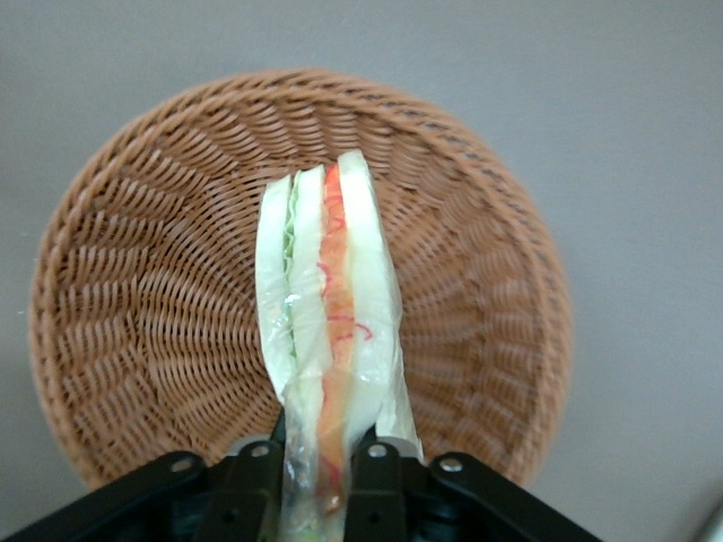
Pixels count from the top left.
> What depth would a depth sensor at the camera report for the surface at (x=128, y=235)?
About 25 centimeters from the camera.
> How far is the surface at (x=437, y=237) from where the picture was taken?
The surface at (x=437, y=237) sits about 27 centimeters away.
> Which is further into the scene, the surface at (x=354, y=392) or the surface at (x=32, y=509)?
My answer is the surface at (x=32, y=509).
